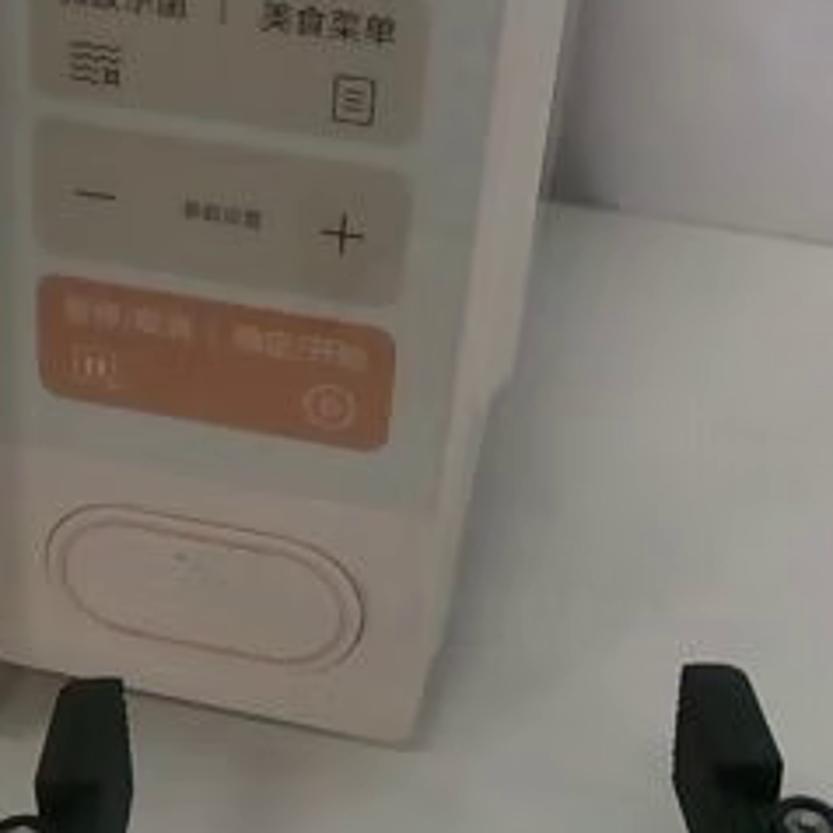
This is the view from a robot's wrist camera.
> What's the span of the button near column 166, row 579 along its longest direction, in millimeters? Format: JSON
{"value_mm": 55}
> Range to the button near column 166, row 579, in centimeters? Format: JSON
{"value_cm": 23.6}
